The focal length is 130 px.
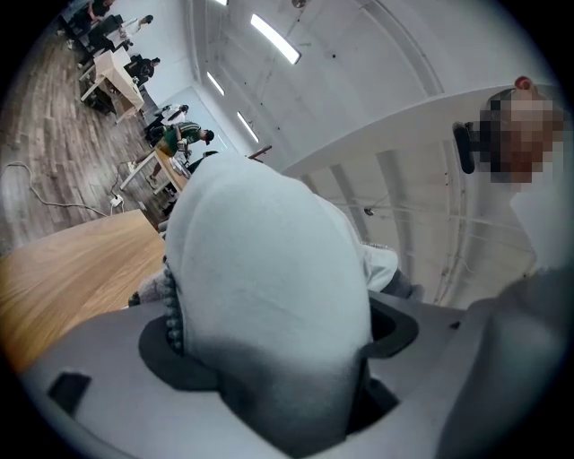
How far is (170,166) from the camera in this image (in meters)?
1.354

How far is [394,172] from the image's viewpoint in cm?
186.7

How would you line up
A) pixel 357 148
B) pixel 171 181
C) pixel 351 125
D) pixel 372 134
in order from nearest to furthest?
pixel 372 134, pixel 357 148, pixel 171 181, pixel 351 125

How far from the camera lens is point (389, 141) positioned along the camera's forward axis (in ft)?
2.159

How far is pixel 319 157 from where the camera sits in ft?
4.343

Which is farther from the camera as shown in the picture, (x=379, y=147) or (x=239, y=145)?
(x=239, y=145)

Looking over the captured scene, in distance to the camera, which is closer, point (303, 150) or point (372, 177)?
point (372, 177)

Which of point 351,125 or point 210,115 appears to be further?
point 210,115

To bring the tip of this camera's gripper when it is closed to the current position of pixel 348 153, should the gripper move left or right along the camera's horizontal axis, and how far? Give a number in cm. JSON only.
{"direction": "right", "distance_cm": 52.1}

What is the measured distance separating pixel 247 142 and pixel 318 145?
2.752 m

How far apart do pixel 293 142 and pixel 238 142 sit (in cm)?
205.1

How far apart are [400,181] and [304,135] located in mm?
2481

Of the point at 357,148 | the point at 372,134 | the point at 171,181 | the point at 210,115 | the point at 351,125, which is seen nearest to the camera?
the point at 372,134

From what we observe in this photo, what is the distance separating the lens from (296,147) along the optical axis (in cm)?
365.3

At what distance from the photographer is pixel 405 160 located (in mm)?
1563

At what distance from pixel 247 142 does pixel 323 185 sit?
3074 mm

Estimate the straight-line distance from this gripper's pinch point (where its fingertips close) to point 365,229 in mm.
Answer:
4398

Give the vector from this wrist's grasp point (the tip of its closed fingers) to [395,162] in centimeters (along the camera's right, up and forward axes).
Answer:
(177.1, 109.9, 163.2)

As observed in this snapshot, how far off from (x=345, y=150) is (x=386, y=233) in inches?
125.80

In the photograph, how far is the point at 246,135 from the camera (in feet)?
13.792

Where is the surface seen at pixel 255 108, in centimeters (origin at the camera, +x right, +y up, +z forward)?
(-100.0, 382.1, 347.6)

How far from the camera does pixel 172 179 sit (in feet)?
4.143

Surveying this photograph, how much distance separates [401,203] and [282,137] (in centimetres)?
365.7

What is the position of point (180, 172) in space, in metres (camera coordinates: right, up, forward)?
(-1.462, 0.749, 1.525)

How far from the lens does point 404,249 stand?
2.890 m

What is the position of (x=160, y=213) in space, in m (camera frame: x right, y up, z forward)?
(-2.103, 0.211, 1.770)
